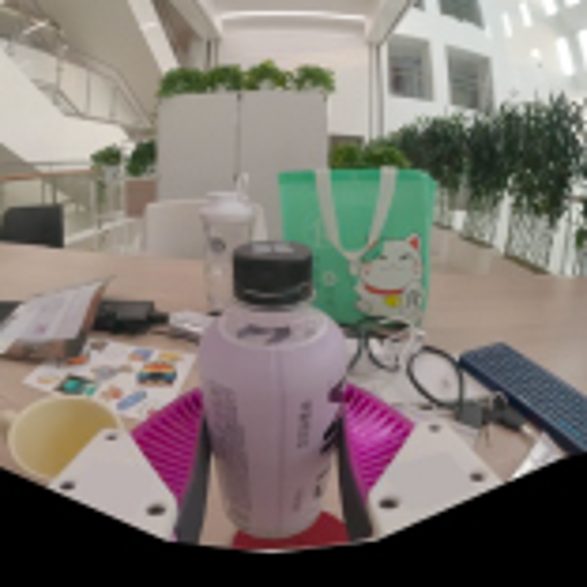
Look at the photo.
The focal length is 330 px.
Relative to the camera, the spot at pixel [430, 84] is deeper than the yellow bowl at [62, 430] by 484.2 cm.
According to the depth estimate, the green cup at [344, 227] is 50.7 cm from the camera.
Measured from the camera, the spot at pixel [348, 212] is 49.8 cm away.
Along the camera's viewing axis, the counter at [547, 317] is 58.2 cm out.
